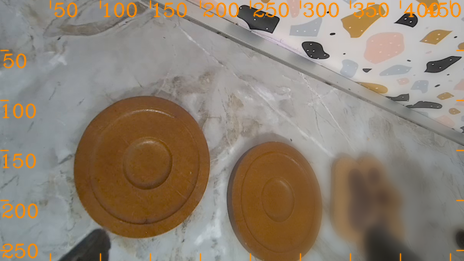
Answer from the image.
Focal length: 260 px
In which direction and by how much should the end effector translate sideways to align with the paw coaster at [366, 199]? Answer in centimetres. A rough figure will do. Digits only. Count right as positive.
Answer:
17
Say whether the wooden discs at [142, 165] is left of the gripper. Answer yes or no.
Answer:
Yes.
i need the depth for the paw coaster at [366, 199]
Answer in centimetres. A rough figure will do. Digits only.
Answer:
32
